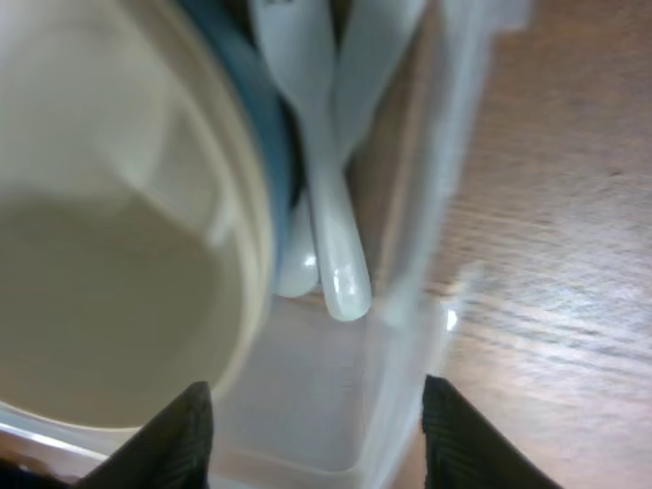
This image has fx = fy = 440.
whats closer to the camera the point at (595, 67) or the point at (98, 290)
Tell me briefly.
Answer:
The closer one is the point at (595, 67).
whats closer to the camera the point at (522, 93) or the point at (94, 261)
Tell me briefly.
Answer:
The closer one is the point at (522, 93).
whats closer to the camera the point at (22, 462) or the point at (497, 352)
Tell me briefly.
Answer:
The closer one is the point at (497, 352).
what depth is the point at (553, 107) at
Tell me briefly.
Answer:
Its depth is about 159 mm.
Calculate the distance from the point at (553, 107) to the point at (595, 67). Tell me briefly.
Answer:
Around 17 mm, point to point.
